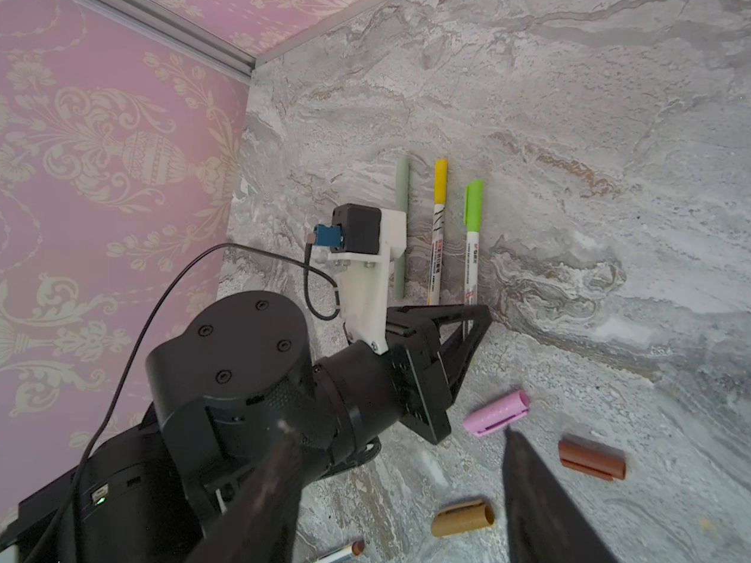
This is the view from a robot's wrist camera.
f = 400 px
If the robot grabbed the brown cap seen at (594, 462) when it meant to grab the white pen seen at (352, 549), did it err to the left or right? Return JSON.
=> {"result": "right"}
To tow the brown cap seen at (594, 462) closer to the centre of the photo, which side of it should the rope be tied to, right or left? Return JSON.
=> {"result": "left"}
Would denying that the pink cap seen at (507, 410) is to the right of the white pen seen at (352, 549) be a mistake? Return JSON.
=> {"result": "yes"}
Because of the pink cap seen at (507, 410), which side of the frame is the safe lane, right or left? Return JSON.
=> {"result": "left"}
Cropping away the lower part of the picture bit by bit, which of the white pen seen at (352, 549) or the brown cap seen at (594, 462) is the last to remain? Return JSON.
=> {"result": "the brown cap"}
